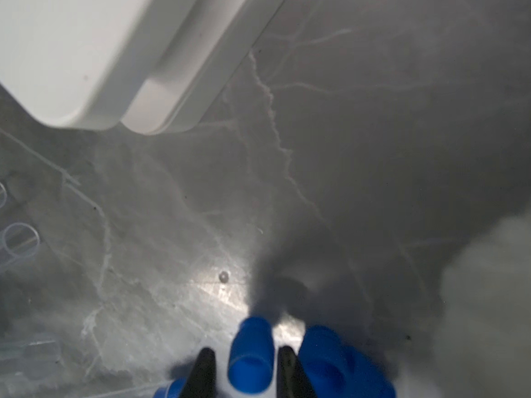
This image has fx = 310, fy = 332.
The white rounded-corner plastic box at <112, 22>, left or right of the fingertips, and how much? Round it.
Left: 2 cm.
